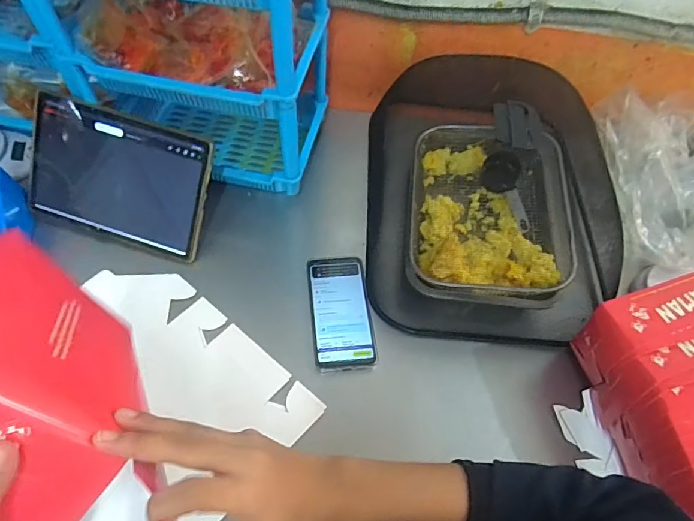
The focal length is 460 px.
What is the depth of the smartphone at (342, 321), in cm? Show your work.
Opposite edges: (336, 258), (347, 370)
Real size parallel to the image plane ≈ 15.1 cm
Size in pixels = √((347 − 336)² + (370 − 258)²) = 113 px
Distance = focal length × real size ÷ size in pixels = 460 × 15.1 ÷ 113 = 61.5 cm
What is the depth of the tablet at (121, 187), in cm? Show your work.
Opposite edges: (32, 145), (206, 200)
Real size parallel to the image plane ≈ 25.4 cm
Size in pixels = √((206 − 32)² + (200 − 145)²) = 182 px
Distance = focal length × real size ÷ size in pixels = 460 × 25.4 ÷ 182 = 64.2 cm
